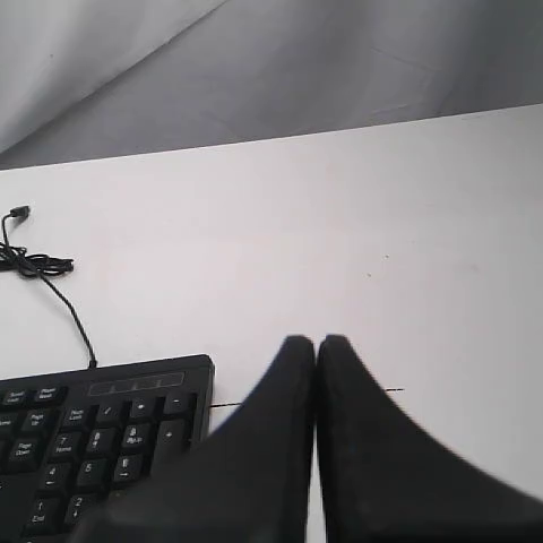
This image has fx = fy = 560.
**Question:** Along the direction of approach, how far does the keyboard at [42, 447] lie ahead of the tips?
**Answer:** 14.9 cm

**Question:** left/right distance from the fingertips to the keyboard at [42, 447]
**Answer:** 14.3 cm to the left

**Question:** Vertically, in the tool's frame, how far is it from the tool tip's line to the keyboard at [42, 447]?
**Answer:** 13.4 cm down

